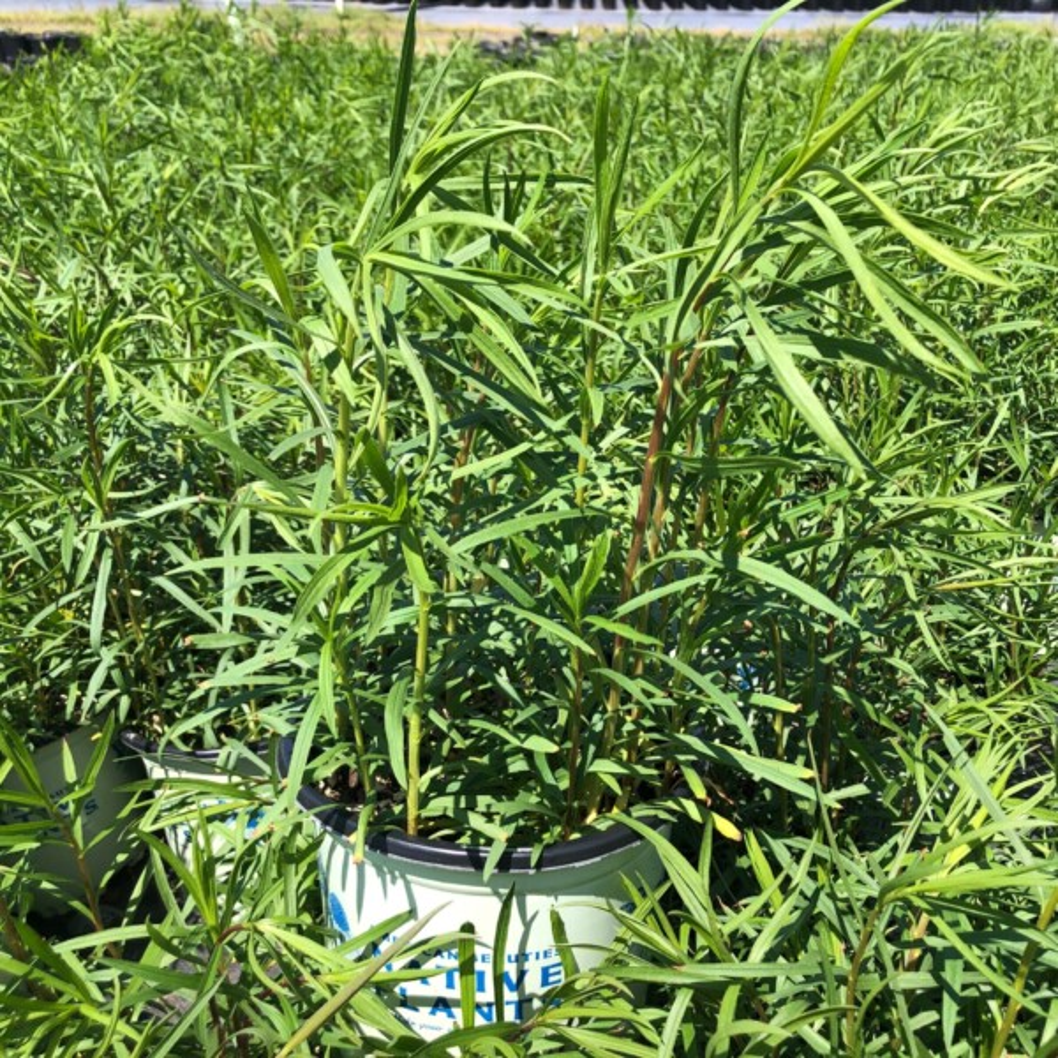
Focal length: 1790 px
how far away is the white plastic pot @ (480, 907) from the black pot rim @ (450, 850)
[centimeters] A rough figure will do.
5cm.
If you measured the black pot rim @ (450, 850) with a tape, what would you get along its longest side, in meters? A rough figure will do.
0.21m.
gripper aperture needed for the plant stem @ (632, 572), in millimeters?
6mm.
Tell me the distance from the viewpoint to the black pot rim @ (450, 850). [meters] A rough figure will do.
1.02m.
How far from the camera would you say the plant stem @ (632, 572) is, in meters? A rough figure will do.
1.05m.
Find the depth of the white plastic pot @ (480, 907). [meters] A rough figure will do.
1.05m.
